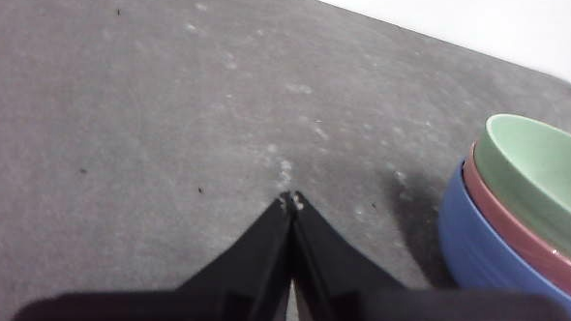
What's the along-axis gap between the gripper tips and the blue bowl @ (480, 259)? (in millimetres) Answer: 109 millimetres
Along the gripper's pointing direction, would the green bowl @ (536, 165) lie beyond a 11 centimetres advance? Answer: Yes
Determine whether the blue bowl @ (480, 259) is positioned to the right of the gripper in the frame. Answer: Yes
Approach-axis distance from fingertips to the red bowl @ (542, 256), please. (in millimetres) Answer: 83 millimetres
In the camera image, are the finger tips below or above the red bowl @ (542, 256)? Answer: Above
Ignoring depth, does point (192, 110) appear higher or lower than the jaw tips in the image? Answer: Higher
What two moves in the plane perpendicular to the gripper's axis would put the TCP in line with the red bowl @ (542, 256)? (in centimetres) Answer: Right by 13.6 centimetres / down by 8.3 centimetres
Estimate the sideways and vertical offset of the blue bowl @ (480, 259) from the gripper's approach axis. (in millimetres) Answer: Right by 116 millimetres / down by 105 millimetres
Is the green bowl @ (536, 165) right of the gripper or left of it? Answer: Right
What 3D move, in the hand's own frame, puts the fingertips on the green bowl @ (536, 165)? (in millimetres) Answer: Right by 197 millimetres / down by 88 millimetres / forward by 203 millimetres
